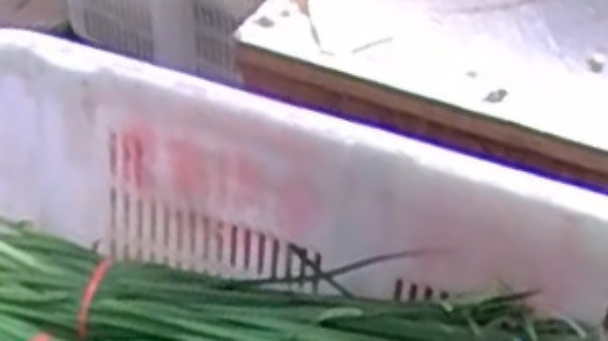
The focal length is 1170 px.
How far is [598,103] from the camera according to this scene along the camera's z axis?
80.0 cm

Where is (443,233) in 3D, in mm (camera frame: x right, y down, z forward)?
(93, 42, 778)

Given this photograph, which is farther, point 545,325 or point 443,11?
point 443,11

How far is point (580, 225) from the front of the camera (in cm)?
74.7

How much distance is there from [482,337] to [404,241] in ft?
0.27

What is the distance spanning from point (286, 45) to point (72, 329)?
256 millimetres

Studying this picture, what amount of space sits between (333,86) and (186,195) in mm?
135

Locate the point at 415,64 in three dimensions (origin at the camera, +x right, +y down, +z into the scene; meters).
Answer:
(0.078, -0.075, 0.822)

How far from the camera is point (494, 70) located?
2.708 ft

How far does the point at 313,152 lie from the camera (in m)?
0.79

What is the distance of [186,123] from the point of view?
0.82 m

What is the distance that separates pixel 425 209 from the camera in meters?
0.78

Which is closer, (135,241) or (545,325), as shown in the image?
(545,325)

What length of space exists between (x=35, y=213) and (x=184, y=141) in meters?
0.15

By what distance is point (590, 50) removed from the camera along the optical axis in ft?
2.81

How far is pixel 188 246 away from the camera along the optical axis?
88.4cm

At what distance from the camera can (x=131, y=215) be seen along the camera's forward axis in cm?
89.1

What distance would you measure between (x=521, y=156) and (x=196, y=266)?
0.858 ft

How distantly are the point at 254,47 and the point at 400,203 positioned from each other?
0.541ft

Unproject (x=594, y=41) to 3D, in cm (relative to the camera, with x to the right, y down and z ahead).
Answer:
(21.7, -9.6, 86.4)

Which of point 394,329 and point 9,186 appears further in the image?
point 9,186
